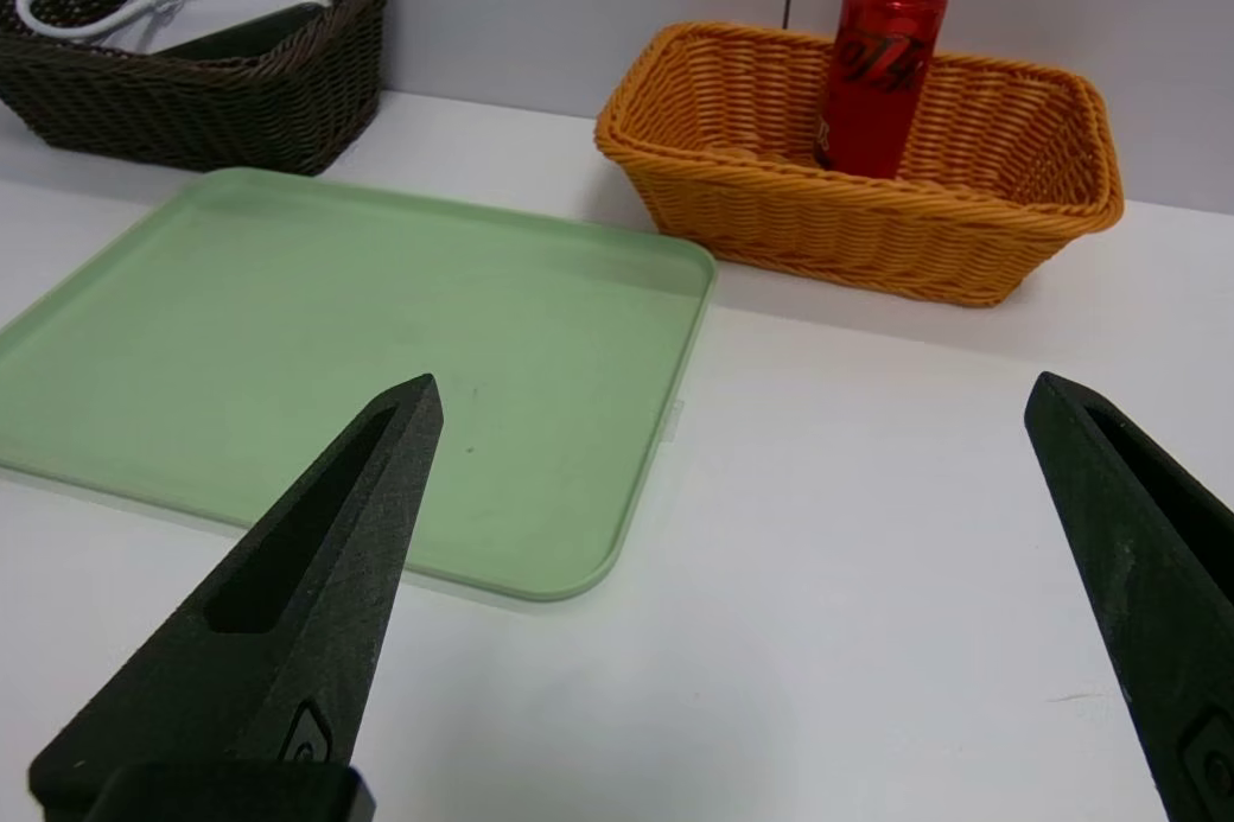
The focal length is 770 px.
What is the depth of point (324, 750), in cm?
7.7
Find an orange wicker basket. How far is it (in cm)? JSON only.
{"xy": [940, 235], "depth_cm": 42.6}
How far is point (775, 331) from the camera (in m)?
0.460
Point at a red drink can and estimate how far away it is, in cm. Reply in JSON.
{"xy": [882, 78], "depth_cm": 43.1}
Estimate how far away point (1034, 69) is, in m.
0.506
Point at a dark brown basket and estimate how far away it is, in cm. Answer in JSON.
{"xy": [271, 110], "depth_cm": 50.1}
